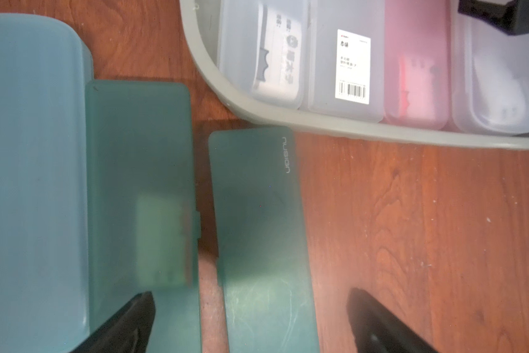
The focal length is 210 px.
Q: how far are the fingertips from the barcode label at 351,90, in inches? A rough figure will do.
7 inches
The light blue case at 25,68: lateral and vertical shift needed to align the TCP, in inches? A rough figure will do.
Left: 6 inches; up: 3 inches
How far to go forward till I'm level with the light blue case at 25,68, in inches? A rough figure will do.
4 inches
